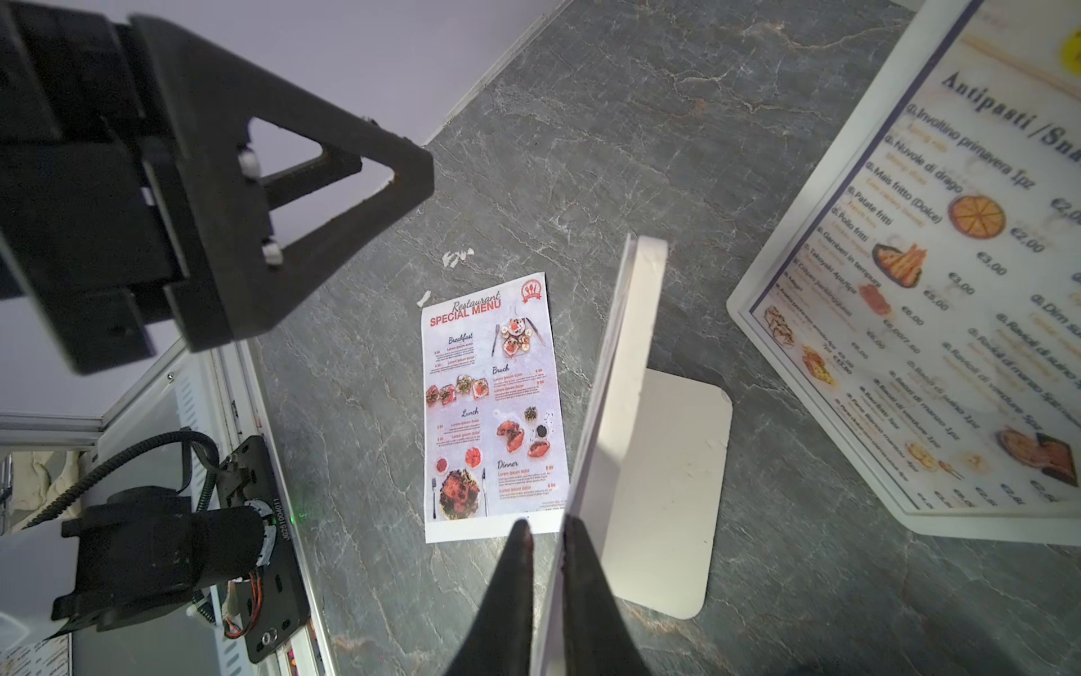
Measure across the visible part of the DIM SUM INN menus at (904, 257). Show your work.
Physical size ≈ 23.6 cm
Opposite edges: (904, 35), (904, 522)
Size in the image = 522 − 35 = 487 px
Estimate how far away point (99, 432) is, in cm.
54.1
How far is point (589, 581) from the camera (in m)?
0.07
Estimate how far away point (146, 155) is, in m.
0.08
